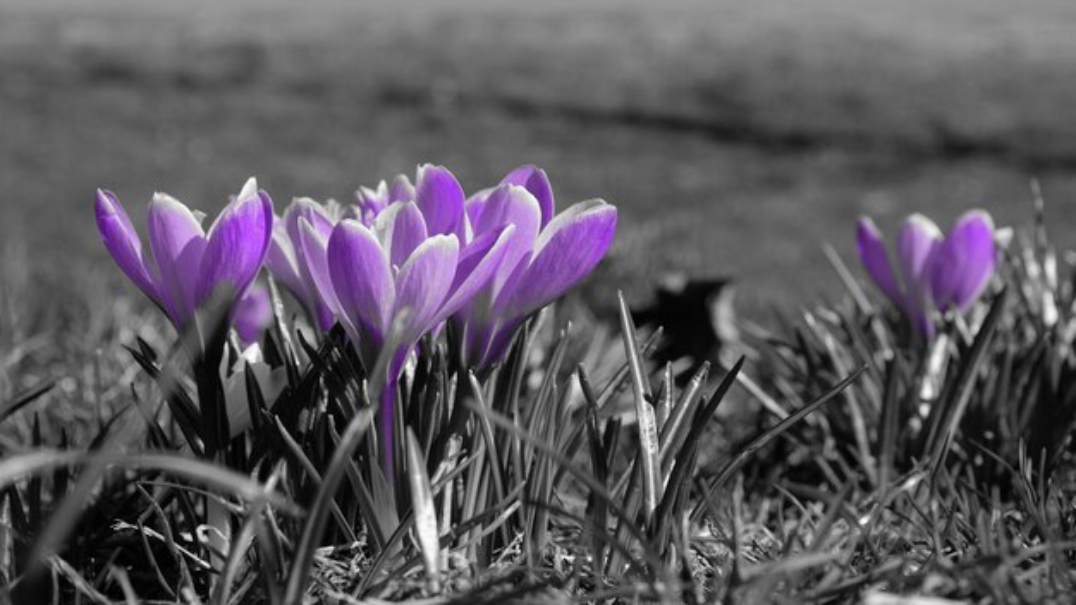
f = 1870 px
Q1. Estimate the crocus petal at 176,255's real width, not how big it looks in the image.
A1. Approx. 14 millimeters.

Q2. Can you tell how far the cluster of purple flowers at 375,258 is from the camera?
A2. Approx. 497 millimeters.

Q3. Determine whether the crocus petal at 176,255 or the cluster of purple flowers at 375,258 is larger by longest dimension.
A3. The cluster of purple flowers.

